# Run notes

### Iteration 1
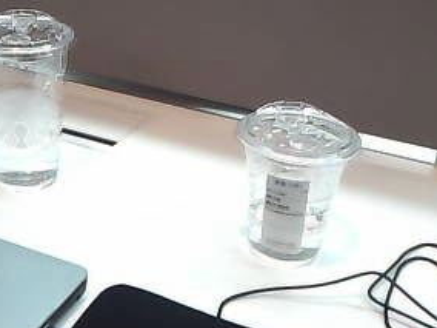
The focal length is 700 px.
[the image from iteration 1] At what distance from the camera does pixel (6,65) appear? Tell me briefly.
The camera is 566 mm from pixel (6,65).
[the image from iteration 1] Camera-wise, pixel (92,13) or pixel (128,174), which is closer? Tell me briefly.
The closer one is pixel (128,174).

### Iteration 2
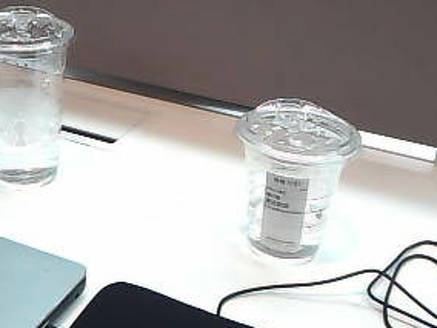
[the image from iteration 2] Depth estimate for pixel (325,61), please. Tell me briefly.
That's 745 mm.
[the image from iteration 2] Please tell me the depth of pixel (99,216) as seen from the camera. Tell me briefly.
The depth is 608 mm.
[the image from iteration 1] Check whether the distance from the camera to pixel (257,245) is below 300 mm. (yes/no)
no
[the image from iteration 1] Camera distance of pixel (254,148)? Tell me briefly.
Maybe 529 mm.
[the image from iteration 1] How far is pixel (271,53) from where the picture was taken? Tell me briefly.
Roughly 763 mm.
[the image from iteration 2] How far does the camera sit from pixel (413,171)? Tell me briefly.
It's roughly 740 mm from the lens.
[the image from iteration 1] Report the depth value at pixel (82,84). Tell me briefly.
Around 884 mm.
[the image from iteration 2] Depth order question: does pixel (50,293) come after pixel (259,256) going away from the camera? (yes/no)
no
